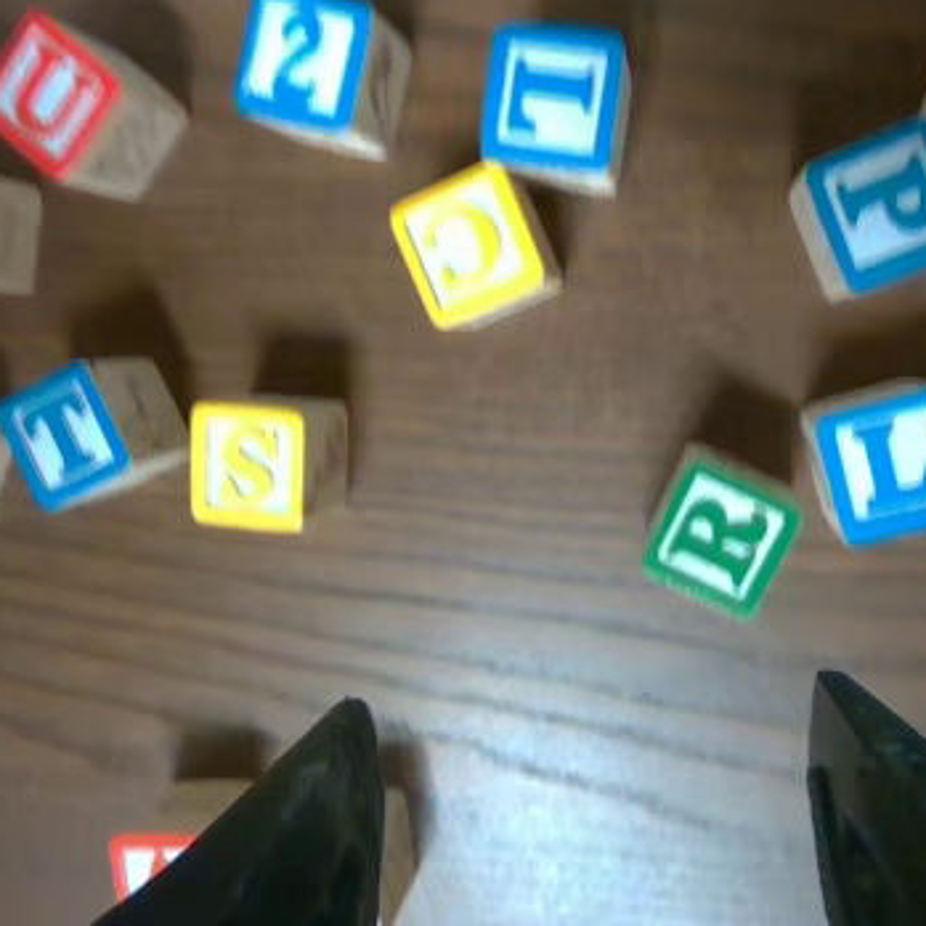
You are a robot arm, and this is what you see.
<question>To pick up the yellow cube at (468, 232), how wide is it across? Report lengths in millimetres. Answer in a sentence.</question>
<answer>The yellow cube at (468, 232) is approximately 32mm in width.</answer>
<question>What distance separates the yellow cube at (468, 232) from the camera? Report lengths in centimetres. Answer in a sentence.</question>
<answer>From the lens, the yellow cube at (468, 232) is about 19.9cm away.</answer>
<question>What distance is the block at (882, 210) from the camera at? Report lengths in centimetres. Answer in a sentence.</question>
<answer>The distance between the lens and the block at (882, 210) is 18.7cm.</answer>
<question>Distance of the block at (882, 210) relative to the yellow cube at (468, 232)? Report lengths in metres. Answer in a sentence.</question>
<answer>The yellow cube at (468, 232) and the block at (882, 210) are 0.092m apart.</answer>
